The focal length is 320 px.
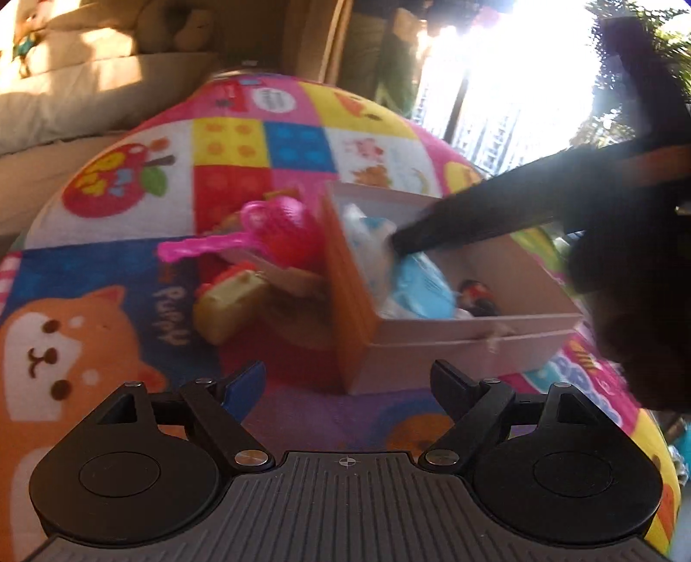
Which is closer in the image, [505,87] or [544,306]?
[544,306]

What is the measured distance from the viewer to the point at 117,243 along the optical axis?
256 mm

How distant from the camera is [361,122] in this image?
0.508 m

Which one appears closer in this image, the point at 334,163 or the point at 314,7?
the point at 334,163

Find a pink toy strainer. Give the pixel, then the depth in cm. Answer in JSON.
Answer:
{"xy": [259, 234], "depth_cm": 25.6}

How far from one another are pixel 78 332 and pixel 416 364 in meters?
0.240

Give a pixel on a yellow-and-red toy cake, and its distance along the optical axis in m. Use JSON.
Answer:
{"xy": [229, 303], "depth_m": 0.196}

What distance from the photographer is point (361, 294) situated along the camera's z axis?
190 mm

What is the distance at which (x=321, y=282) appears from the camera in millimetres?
245

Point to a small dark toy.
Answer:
[477,298]

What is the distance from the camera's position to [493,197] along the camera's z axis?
4.68 inches

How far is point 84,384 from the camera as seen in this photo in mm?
149

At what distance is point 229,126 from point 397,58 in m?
1.249

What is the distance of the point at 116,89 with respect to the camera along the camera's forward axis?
722 millimetres

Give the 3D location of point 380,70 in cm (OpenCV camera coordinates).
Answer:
(12.9, -79.0, 103.1)

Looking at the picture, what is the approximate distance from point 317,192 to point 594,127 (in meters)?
1.737

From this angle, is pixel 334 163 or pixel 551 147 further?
pixel 551 147

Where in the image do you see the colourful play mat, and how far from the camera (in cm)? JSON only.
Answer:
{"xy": [129, 268], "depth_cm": 24.3}

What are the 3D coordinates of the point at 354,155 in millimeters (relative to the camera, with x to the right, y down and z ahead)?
(14, -188, 462)

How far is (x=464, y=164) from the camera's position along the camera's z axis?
0.607 metres

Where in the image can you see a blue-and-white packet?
(415, 290)

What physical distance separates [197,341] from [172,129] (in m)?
0.300
